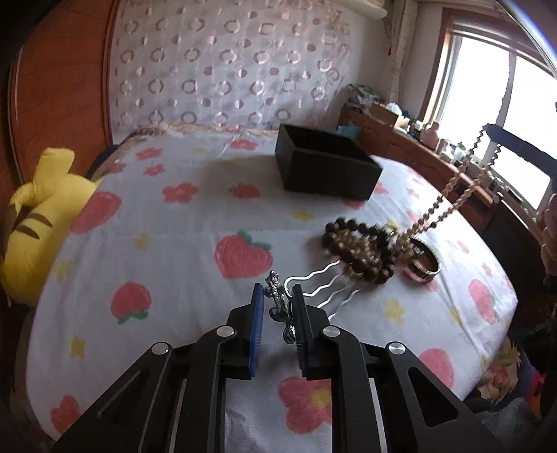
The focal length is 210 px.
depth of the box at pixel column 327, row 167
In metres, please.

0.246 m

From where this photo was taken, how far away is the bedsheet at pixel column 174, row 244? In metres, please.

0.173 m

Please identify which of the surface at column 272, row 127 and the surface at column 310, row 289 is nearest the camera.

the surface at column 310, row 289

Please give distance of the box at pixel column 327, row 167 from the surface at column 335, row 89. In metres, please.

2.205 m

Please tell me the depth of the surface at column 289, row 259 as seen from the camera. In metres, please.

0.186 m

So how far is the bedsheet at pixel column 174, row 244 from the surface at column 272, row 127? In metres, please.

2.164 m

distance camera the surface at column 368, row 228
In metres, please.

0.220 m

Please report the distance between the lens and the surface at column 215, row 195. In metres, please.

0.235 m

